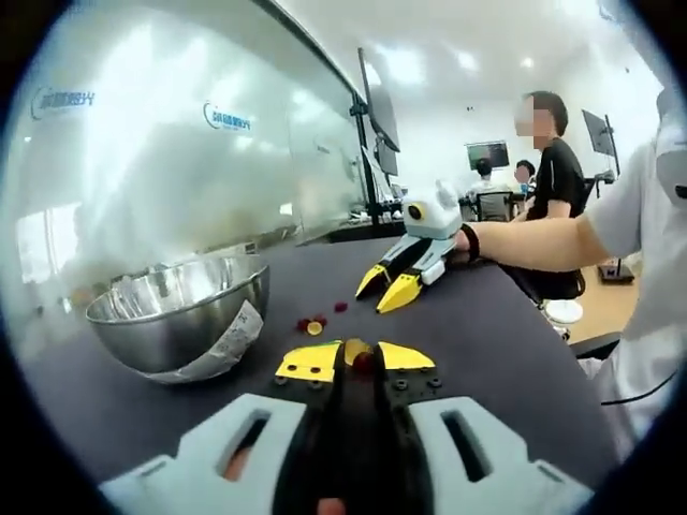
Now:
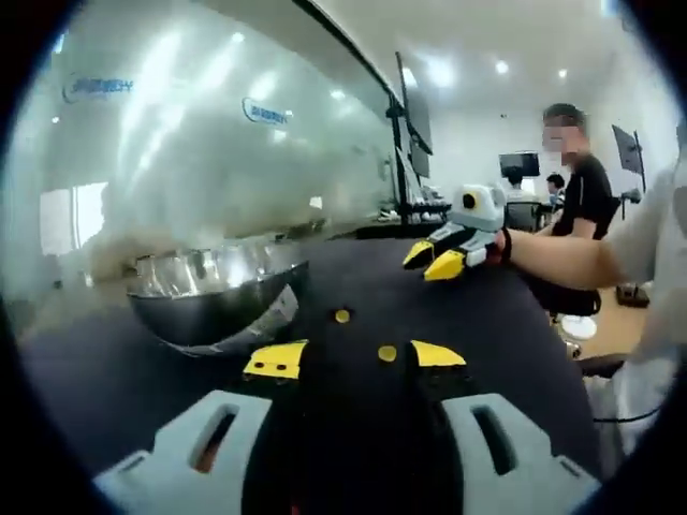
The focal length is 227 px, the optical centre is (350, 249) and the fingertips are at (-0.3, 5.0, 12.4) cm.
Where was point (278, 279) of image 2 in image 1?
[236, 294]
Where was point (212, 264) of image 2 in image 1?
[174, 282]
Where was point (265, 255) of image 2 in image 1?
[225, 268]
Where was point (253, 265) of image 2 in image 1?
[217, 280]
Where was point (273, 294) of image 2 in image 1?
[233, 311]
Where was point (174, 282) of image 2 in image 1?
[138, 304]
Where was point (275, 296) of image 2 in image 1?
[235, 313]
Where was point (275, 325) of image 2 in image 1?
[238, 345]
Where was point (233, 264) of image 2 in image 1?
[194, 280]
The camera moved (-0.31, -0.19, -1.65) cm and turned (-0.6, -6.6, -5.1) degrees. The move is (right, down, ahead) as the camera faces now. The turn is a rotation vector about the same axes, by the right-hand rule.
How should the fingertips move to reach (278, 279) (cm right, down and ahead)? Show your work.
Match in image 1: (236, 294)
Lens distortion: small
With the camera's turn undone = (236, 294) rotated by (0.6, 6.6, 5.1) degrees = (264, 281)
Parallax in x = 264 − 278 = -14 px
Pixels from centre = 264 − 350 = -86 px
Depth = (focal length × move right − pixels from centre × move ahead) / parallax = (227 × (-0.31) − (-86) × (-1.65)) / (-14) = (-70.37 − 141.9) / (-14) = -212.27 / (-14) = 15.2 cm
Right of the camera ≈ -5.0 cm
Down from the camera ≈ 2.1 cm
From the fingertips = (right, down, depth) − fingertips = (-5.0, 2.1, 15.2) − (-0.3, 5.0, 12.4) = (-4.7, -2.9, 2.8) cm
Would closing now pinch that exact spot? no
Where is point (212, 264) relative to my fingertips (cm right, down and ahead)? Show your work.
Match in image 1: (174, 282)
Lens distortion: too large to triangulate
Depth by eye ≈ 24.6 cm
Right of the camera ≈ -17.4 cm
Down from the camera ≈ 1.9 cm
From the fingertips = (right, down, depth) − fingertips = (-17.4, 1.9, 24.6) − (-0.3, 5.0, 12.4) = (-17.1, -3.1, 12.2) cm
Would closing now pinch that exact spot? no
